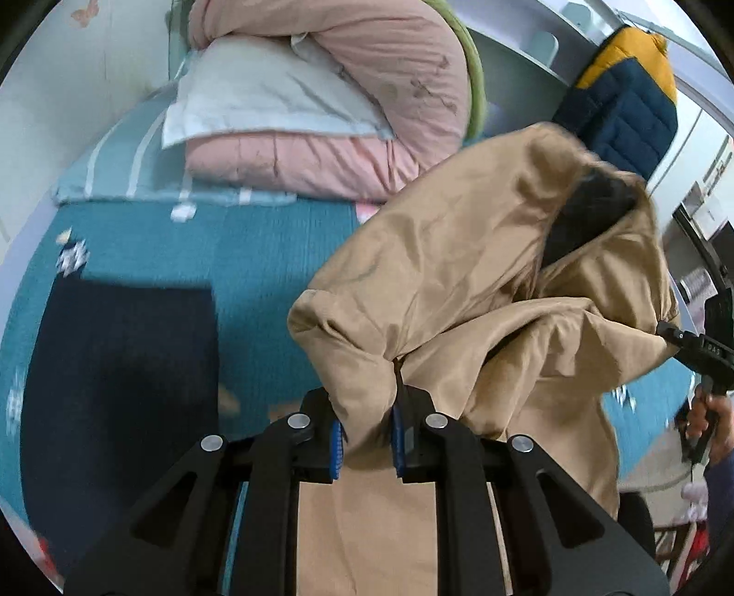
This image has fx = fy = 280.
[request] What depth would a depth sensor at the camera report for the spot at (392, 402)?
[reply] Estimated at 9.2 cm.
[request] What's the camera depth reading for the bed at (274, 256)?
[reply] About 35.9 cm.
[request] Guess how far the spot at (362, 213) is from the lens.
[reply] It's roughly 45.1 cm from the lens.
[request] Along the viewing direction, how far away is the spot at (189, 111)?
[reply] The depth is 27.2 cm.
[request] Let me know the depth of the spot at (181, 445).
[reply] Its depth is about 16.2 cm.
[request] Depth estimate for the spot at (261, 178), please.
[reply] About 38.1 cm.
